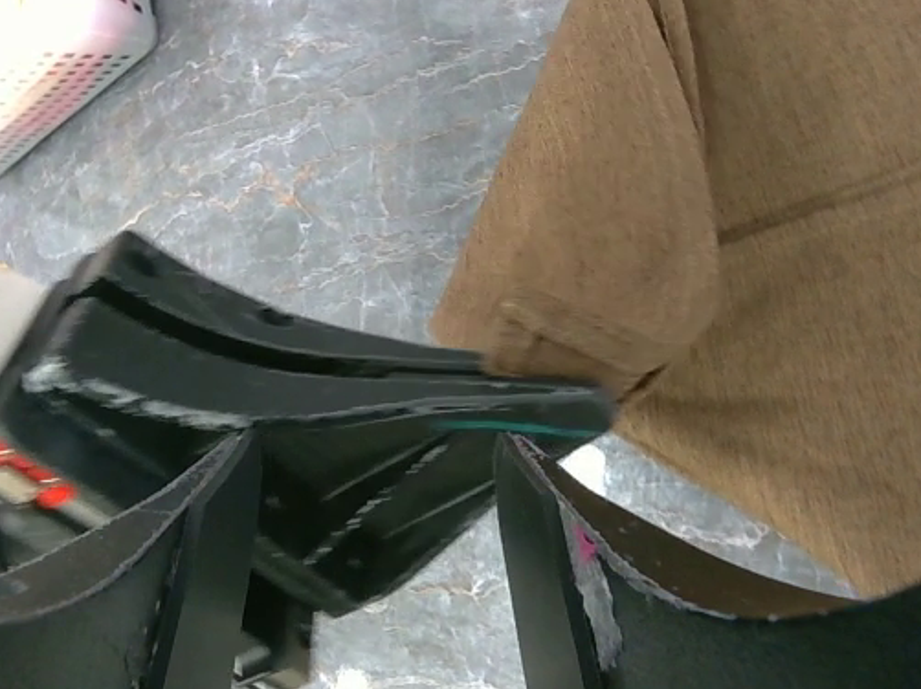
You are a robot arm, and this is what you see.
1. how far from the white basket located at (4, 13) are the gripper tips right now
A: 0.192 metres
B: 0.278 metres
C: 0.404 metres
C
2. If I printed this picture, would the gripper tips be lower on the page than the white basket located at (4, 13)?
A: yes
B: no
A
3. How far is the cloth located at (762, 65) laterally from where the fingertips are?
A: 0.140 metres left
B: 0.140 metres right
B
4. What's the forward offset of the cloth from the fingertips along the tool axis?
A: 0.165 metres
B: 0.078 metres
A
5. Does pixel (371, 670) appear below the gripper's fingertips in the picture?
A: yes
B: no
A
